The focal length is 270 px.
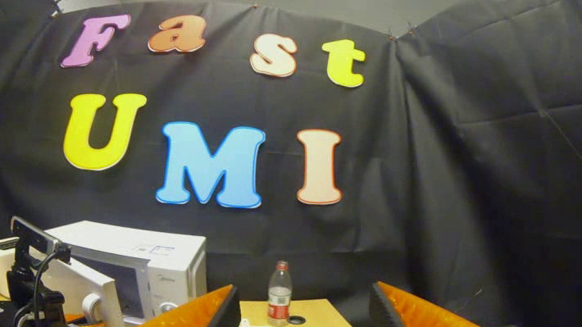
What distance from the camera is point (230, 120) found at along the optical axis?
87.2 cm

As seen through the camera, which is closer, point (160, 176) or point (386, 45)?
point (160, 176)

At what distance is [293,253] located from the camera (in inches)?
32.40

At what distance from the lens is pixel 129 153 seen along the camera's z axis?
2.493 feet

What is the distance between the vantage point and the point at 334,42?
41.36 inches

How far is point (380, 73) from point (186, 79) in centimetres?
79.8

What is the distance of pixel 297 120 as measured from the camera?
3.048ft

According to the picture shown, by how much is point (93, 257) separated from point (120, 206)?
37.2 centimetres

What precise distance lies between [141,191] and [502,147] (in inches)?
43.10

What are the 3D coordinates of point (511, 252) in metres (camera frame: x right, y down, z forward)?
(0.589, 0.260, 0.482)

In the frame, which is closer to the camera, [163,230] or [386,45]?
[163,230]

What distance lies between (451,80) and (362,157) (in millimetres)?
468

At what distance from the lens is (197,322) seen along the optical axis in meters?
0.094

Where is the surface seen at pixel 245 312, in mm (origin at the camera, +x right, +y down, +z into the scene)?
(-134, 471, 620)

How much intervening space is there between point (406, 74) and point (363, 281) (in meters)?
0.977

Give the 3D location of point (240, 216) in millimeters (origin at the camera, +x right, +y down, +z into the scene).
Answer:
(-163, 192, 816)

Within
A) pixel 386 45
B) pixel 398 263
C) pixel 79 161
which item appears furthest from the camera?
pixel 386 45

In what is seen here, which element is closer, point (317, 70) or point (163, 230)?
point (163, 230)

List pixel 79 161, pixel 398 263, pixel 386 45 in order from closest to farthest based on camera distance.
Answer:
pixel 79 161, pixel 398 263, pixel 386 45

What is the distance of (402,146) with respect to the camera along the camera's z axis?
940 mm

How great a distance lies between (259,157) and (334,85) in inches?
17.77

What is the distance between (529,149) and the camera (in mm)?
463

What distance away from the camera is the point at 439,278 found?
0.667 m
